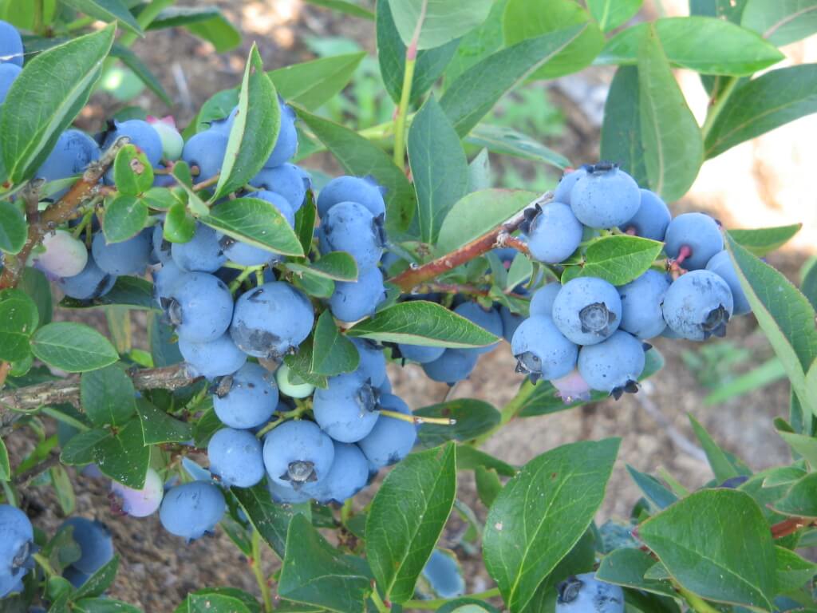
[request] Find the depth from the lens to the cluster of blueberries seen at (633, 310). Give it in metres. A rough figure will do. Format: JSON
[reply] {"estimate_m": 0.25}
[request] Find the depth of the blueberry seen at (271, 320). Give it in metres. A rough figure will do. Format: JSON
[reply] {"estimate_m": 0.24}
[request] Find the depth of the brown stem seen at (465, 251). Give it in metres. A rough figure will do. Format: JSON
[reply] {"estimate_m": 0.27}
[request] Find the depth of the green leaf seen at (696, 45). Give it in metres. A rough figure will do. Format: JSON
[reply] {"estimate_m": 0.36}
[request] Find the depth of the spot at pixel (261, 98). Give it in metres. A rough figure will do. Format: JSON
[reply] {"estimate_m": 0.24}
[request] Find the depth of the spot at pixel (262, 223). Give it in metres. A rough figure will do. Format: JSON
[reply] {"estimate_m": 0.23}
